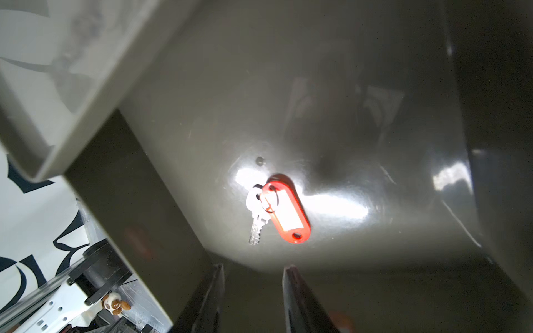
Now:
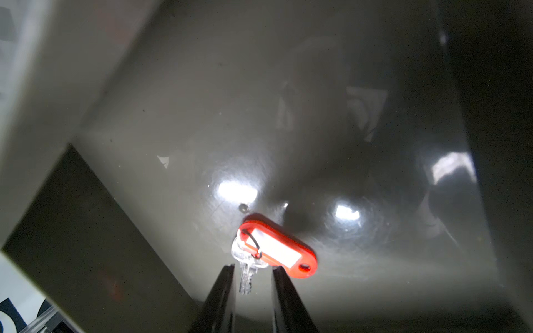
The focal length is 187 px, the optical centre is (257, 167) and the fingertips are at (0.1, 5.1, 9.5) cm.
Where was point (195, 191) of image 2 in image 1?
[218, 150]
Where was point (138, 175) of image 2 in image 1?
[169, 132]
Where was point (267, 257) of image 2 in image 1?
[275, 218]
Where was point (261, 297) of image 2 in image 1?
[267, 248]
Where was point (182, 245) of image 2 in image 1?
[202, 198]
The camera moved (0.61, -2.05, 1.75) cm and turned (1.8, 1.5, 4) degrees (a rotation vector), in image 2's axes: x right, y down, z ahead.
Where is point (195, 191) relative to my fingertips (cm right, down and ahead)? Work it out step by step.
In image 1: (218, 150)
Lens distortion: small, but non-square pixels can throw off triangulation
Estimated depth ≈ 11.0 cm
Right of the camera = (x - centre x) × depth / focal length = (195 - 257) × 11.0 / 187 = -3.6 cm
Down from the camera = (y - centre y) × depth / focal length = (191 - 167) × 11.0 / 187 = 1.4 cm
Offset = (right, down, depth) - fingertips = (-3.6, 1.4, 11.0) - (0.1, 5.1, 9.5) = (-3.7, -3.7, 1.5) cm
If I closed now, would that point be between the fingertips? no
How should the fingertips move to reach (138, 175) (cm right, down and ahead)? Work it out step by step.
In image 1: (169, 132)
Lens distortion: small, but non-square pixels can throw off triangulation
Estimated depth ≈ 11.9 cm
Right of the camera = (x - centre x) × depth / focal length = (138 - 257) × 11.9 / 187 = -7.6 cm
Down from the camera = (y - centre y) × depth / focal length = (175 - 167) × 11.9 / 187 = 0.5 cm
Offset = (right, down, depth) - fingertips = (-7.6, 0.5, 11.9) - (0.1, 5.1, 9.5) = (-7.7, -4.6, 2.4) cm
If I closed now, would that point be between the fingertips? no
